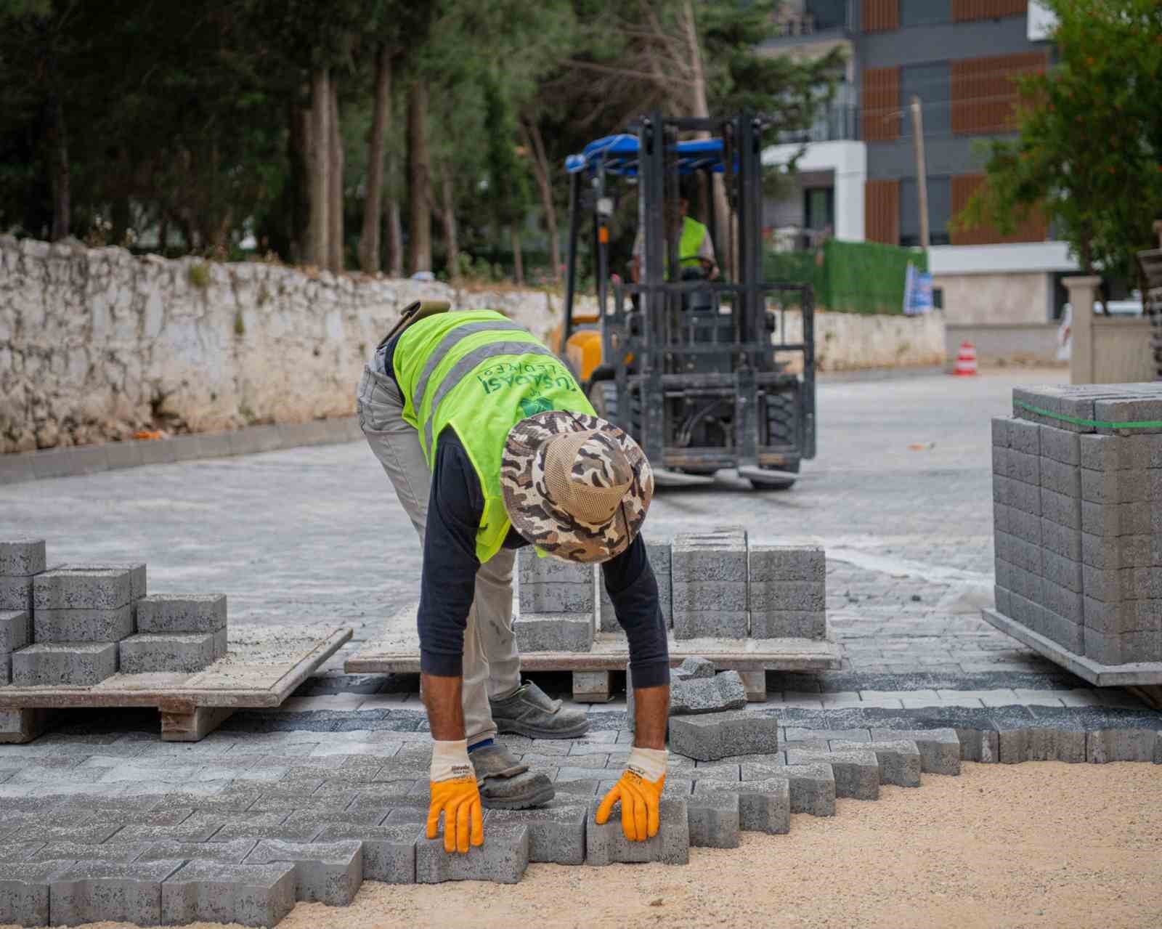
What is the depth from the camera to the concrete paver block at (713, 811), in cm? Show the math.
Edges: (702, 782), (702, 847)
Physical span across the line of sight ~ 18.1 cm
Span in the image = 847 - 782 = 65 px
Focal length ~ 1540 px
Depth = focal length * physical span / span in the image = 1540 * 18.1 / 65 = 428.8 cm
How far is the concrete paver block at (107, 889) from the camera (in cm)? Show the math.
Edges: (50, 923), (181, 862)
Physical span across the line of sight ~ 35.5 cm
Span in the image = sqrt((181 - 50)**2 + (923 - 862)**2) = 145 px
Depth = focal length * physical span / span in the image = 1540 * 35.5 / 145 = 377.0 cm
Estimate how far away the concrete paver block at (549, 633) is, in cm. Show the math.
Edges: (514, 633), (594, 632)
Physical span across the line of sight ~ 29.8 cm
Span in the image = sqrt((594 - 514)**2 + (633 - 632)**2) = 80 px
Depth = focal length * physical span / span in the image = 1540 * 29.8 / 80 = 573.6 cm
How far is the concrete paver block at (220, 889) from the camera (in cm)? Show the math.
Edges: (161, 892), (295, 895)
Physical span across the line of sight ~ 32.9 cm
Span in the image = sqrt((295 - 161)**2 + (895 - 892)**2) = 134 px
Depth = focal length * physical span / span in the image = 1540 * 32.9 / 134 = 378.1 cm
